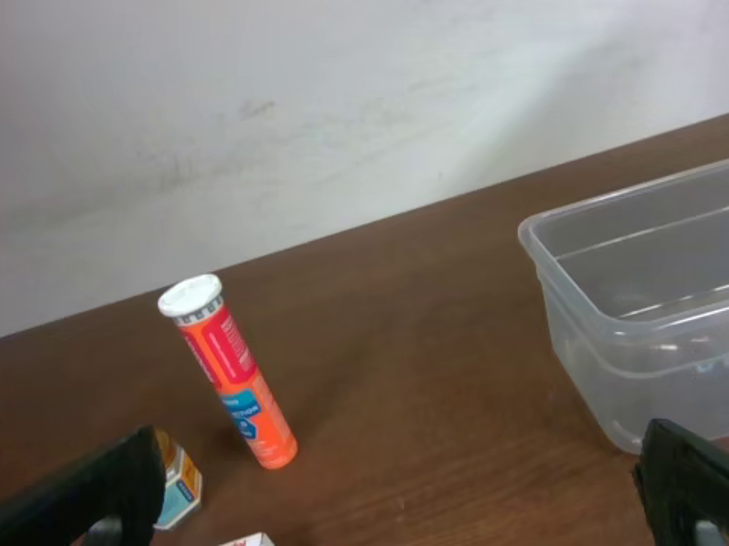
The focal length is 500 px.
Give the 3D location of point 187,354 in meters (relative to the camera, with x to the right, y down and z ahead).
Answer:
(-0.169, 0.078, 0.489)

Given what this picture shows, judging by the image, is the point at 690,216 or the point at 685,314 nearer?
the point at 685,314

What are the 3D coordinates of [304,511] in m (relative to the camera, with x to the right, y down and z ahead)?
(-0.035, 0.141, 0.293)

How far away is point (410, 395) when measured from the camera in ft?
1.145

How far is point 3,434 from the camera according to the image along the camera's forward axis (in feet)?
1.526

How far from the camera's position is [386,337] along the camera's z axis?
1.367ft

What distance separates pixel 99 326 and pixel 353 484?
1.427ft

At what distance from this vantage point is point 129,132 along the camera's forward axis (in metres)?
0.567

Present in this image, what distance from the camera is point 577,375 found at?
29.3cm

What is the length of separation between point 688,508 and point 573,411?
23.5 cm

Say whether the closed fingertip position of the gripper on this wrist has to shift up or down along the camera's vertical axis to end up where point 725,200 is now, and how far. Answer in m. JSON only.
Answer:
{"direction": "up", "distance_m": 0.082}

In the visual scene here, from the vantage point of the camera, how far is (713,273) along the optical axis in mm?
329

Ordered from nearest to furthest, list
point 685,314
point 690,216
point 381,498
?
point 685,314 < point 381,498 < point 690,216

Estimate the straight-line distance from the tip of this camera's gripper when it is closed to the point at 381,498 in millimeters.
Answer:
213

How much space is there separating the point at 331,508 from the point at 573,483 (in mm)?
138

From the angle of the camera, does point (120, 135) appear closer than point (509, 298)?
No

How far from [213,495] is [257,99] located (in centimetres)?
41.3

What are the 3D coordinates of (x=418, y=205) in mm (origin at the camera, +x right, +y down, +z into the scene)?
(71, -87, 636)

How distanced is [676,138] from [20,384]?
2.624ft

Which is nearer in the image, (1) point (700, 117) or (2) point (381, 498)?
(2) point (381, 498)

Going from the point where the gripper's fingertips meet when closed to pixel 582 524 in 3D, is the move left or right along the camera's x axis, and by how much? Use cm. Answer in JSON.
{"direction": "right", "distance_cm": 10.2}

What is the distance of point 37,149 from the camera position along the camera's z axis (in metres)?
0.568

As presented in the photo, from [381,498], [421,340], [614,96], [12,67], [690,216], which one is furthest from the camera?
[614,96]

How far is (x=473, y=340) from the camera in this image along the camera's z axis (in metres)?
0.379

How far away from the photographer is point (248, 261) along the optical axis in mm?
642

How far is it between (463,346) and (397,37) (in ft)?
1.186

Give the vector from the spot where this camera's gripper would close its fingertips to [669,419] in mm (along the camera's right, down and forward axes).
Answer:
(146, 40, 139)
